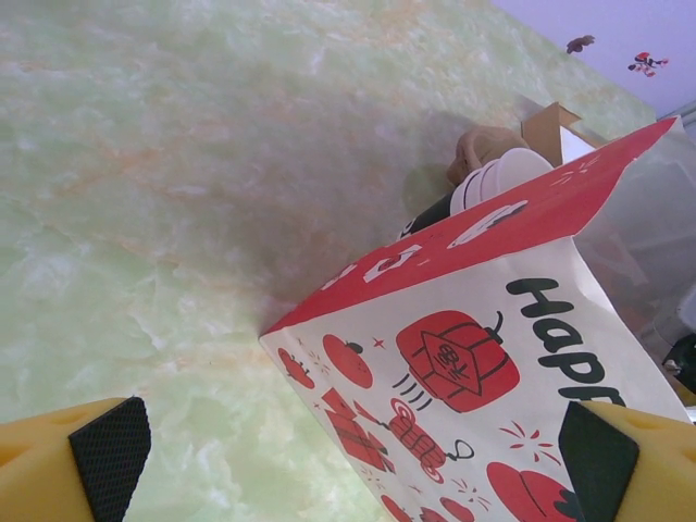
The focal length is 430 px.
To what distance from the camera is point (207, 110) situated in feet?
1.200

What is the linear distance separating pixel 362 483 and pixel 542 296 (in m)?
0.272

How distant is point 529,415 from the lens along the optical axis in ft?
0.556

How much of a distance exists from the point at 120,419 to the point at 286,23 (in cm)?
44.6

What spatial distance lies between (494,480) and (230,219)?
0.262m

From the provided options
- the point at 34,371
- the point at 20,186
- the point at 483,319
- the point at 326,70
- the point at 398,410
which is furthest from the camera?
the point at 326,70

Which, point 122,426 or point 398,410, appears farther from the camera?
point 398,410

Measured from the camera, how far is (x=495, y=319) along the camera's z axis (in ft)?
0.513

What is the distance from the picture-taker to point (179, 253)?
323mm

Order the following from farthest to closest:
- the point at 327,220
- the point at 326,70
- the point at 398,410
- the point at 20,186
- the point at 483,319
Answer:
the point at 326,70
the point at 327,220
the point at 20,186
the point at 398,410
the point at 483,319

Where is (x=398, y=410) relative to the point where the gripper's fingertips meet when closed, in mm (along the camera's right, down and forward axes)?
(27, 55, 146)

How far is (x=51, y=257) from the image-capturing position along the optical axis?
0.925ft

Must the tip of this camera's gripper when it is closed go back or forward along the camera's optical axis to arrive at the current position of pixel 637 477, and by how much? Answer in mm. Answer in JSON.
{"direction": "back", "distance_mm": 26}

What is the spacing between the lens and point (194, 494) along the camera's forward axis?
28.6cm

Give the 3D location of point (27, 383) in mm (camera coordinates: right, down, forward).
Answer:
(-196, 75, 259)

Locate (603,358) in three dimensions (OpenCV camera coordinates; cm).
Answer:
(7.9, 3.0, 13.2)

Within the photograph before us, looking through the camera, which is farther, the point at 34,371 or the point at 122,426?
the point at 34,371

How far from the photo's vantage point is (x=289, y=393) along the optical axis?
336 mm

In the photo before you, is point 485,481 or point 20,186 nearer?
point 485,481

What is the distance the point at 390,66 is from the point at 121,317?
39.0 centimetres

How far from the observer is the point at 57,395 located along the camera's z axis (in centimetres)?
26.4

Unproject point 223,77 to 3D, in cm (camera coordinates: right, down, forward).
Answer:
(-11.2, -16.4, 38.2)

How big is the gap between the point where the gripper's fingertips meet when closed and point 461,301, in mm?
83

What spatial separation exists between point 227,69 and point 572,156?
47.4 centimetres

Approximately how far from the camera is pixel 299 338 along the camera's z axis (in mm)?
285

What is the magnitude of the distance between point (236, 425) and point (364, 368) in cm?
12.8

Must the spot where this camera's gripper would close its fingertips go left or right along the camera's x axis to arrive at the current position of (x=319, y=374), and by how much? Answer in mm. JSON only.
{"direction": "left", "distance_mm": 21}
